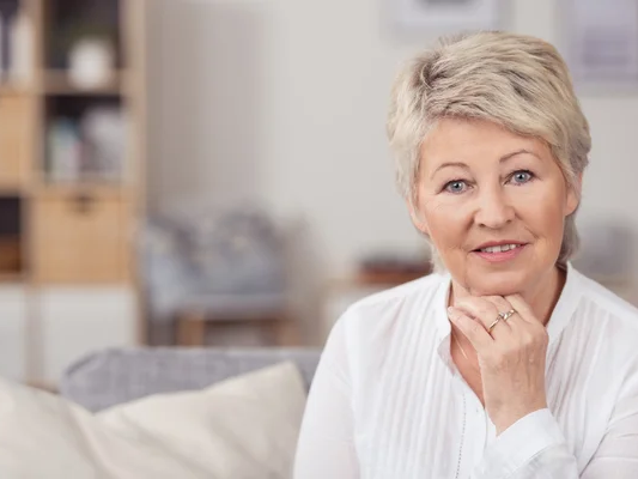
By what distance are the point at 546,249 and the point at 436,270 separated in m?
0.23

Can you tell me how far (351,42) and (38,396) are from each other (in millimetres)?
3757

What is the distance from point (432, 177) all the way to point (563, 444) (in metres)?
0.34

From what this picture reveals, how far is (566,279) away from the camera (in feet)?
4.50

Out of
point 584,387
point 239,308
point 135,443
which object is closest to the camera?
point 584,387

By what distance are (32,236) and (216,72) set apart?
1141mm

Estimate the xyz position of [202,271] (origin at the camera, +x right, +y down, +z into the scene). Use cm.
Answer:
(-47, 13, 454)

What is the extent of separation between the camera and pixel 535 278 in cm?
128

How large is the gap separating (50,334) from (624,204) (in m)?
2.64

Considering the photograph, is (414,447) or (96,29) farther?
(96,29)

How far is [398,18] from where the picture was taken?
5068 mm

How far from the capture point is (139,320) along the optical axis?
15.1ft

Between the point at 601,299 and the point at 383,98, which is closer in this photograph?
the point at 601,299

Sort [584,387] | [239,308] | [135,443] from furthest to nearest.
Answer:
[239,308]
[135,443]
[584,387]

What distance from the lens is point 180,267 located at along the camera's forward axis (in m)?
4.50

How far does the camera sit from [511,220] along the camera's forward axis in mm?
1249

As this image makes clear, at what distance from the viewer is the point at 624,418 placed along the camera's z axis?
124 centimetres

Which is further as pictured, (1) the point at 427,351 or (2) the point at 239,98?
(2) the point at 239,98

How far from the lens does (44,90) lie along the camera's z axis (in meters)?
4.61

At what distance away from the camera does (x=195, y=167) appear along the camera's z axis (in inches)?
203

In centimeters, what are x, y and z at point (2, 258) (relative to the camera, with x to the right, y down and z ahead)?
(-133, 8, 469)

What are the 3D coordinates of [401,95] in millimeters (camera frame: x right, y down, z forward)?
(100, -174, 1339)

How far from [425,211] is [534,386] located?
0.24 m
